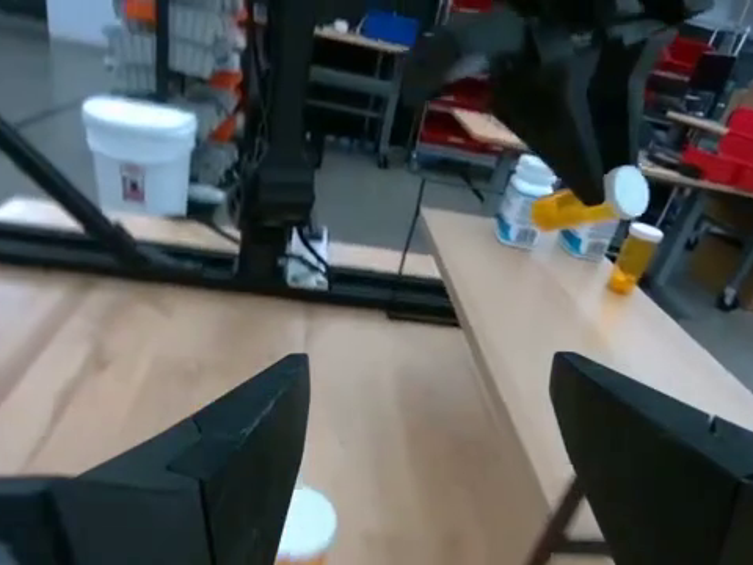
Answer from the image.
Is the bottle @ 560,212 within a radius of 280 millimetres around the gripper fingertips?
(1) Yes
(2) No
1
